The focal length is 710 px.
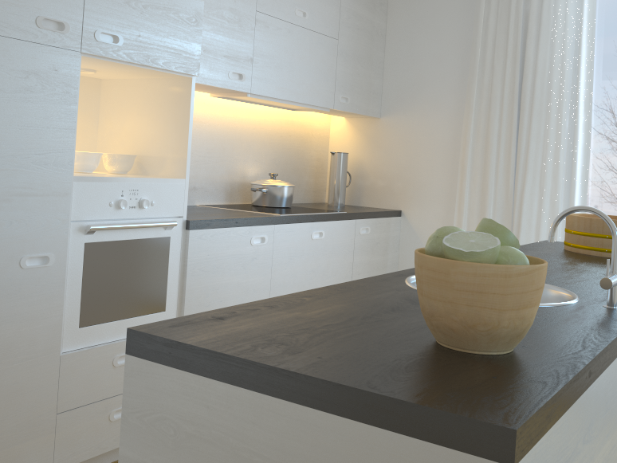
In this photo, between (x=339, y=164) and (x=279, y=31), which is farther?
(x=339, y=164)

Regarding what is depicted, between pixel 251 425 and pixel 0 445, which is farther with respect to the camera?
pixel 0 445

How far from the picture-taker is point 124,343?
2.73m

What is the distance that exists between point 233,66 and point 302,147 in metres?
1.32

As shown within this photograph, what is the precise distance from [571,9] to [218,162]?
2.18 metres

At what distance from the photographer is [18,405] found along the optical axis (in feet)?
7.78

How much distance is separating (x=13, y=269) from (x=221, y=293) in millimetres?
1052

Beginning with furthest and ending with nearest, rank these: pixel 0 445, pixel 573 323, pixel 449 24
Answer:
pixel 449 24 > pixel 0 445 > pixel 573 323

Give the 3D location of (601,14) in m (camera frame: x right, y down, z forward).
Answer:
(1.69, -1.25, 3.95)

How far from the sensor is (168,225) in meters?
2.83

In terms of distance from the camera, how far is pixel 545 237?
13.1ft

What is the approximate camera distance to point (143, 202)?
2.72 metres

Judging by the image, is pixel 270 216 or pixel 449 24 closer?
pixel 270 216

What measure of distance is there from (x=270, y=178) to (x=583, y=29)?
1.96m

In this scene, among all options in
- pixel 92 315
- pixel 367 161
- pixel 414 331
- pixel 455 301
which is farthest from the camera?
pixel 367 161

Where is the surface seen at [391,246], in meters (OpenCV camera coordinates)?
(0.53, 0.09, 4.53)

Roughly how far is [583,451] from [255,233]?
236 centimetres

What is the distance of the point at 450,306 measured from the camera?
1.06 metres

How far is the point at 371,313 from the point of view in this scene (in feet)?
4.34

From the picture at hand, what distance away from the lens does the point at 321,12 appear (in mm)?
3942

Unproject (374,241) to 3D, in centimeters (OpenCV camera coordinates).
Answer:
(40, 6, 434)

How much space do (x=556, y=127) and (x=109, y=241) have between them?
260 cm

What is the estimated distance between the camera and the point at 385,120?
15.2 feet
